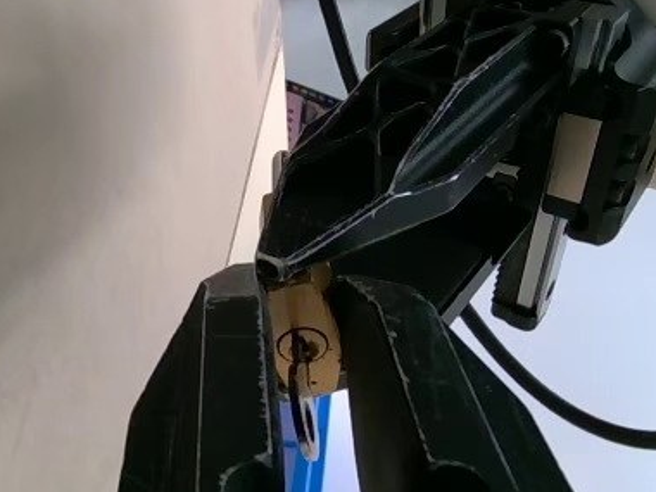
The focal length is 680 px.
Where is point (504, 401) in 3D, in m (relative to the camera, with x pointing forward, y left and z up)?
(0.073, -0.018, -0.016)

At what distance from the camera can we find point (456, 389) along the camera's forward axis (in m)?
0.072

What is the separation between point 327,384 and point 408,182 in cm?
3.1

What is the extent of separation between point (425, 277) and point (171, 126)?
0.178 m

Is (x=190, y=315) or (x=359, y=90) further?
(x=359, y=90)

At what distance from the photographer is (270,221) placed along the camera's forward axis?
0.322 feet

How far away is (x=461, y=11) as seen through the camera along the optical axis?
134 millimetres

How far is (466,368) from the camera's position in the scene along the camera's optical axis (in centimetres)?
7.6

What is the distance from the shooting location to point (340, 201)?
0.327ft

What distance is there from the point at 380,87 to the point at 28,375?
0.410 feet

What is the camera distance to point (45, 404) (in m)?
0.189

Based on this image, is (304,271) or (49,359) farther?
(49,359)

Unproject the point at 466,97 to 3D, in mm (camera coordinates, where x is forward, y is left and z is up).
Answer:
(111, -21, 23)

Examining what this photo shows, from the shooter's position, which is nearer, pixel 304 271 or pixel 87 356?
pixel 304 271

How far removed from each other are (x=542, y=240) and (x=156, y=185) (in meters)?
0.169

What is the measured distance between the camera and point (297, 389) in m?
0.096

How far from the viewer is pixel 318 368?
0.327 ft
